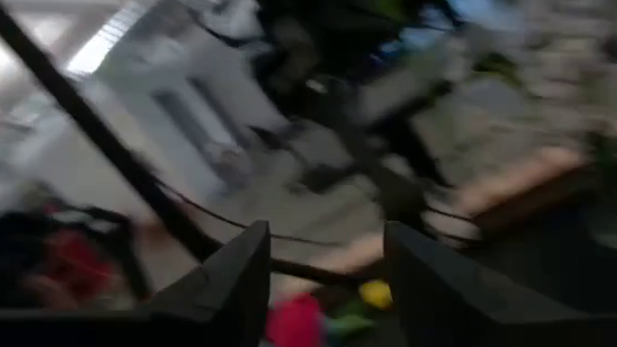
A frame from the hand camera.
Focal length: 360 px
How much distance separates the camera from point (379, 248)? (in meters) 0.770 meters
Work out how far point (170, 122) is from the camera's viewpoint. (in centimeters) 541.5 centimeters
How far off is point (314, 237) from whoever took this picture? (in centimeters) 282.9 centimeters
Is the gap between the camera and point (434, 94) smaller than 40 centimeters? No
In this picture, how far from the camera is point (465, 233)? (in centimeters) 63.7 centimeters
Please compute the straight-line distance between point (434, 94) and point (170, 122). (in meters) 5.069 meters
